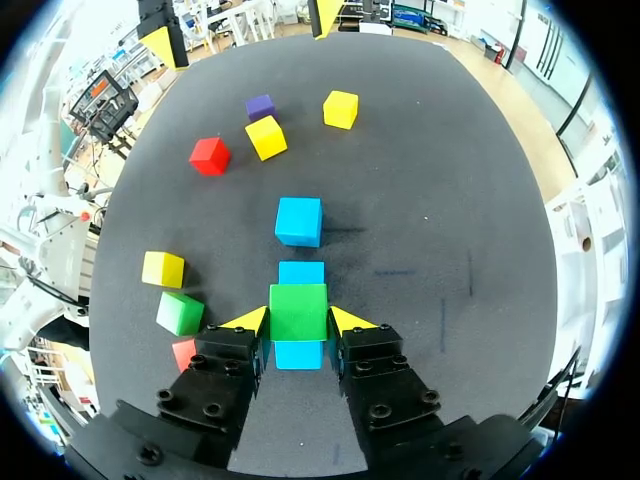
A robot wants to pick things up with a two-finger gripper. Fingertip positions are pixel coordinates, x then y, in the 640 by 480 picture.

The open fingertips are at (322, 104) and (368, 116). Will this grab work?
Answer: Yes

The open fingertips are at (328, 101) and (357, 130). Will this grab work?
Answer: Yes

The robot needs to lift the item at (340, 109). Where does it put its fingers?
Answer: [[320, 110], [364, 119]]

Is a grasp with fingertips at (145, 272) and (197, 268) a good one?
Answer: Yes

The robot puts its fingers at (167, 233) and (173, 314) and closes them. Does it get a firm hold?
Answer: No

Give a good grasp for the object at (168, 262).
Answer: [[147, 295], [195, 245]]

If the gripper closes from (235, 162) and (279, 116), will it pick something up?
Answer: No

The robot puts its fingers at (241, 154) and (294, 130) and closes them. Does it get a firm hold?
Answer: Yes

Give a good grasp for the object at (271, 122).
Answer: [[246, 153], [290, 132]]

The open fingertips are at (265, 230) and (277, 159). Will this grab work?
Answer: No

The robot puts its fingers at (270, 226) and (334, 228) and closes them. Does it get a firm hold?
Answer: Yes

